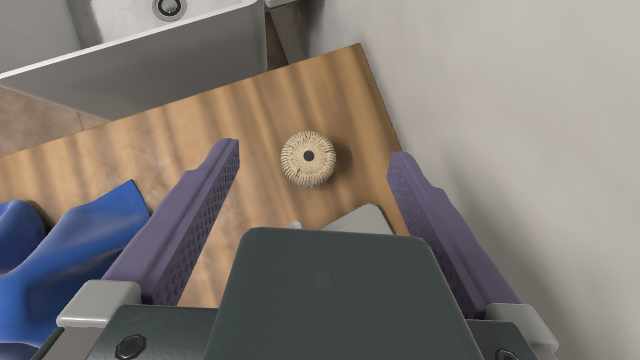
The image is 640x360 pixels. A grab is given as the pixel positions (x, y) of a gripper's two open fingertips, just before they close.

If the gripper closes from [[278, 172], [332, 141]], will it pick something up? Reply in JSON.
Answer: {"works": true}

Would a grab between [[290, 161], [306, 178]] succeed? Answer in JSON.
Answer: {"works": false, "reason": "too_narrow"}

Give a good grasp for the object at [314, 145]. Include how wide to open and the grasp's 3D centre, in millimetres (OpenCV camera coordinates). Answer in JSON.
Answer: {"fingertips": [[275, 154], [339, 166]], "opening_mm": 90, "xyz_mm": [-17, -27, 430]}

